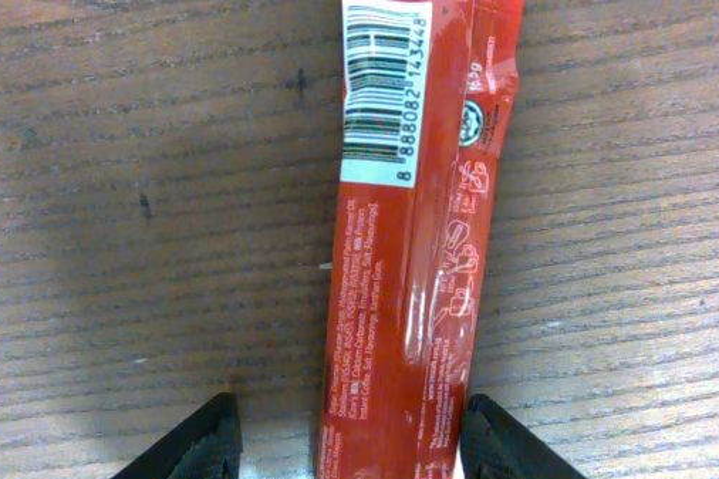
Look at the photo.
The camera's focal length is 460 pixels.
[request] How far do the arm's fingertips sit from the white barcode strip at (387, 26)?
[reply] The fingertips are 3.0 inches from the white barcode strip.
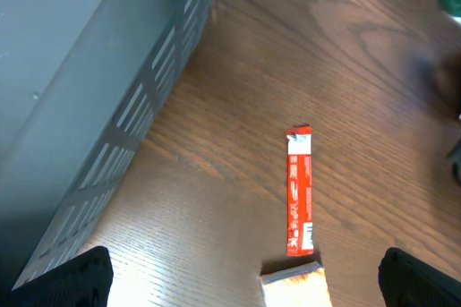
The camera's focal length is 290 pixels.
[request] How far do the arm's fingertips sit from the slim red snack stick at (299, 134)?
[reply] The fingertips are 11.1 inches from the slim red snack stick.
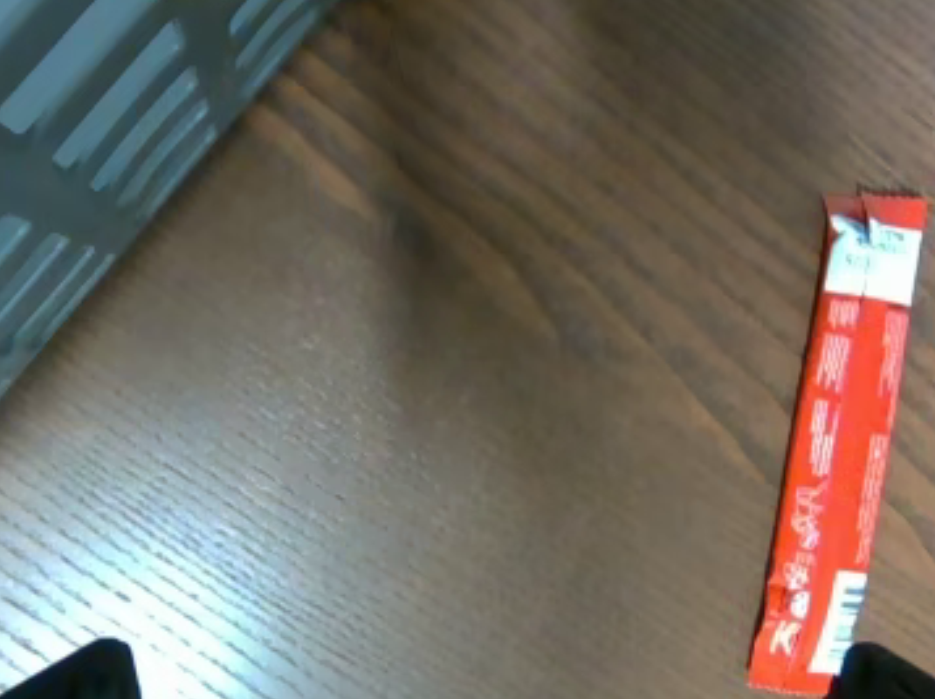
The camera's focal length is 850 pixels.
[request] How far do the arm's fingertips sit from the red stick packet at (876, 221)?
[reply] The fingertips are 8.9 inches from the red stick packet.
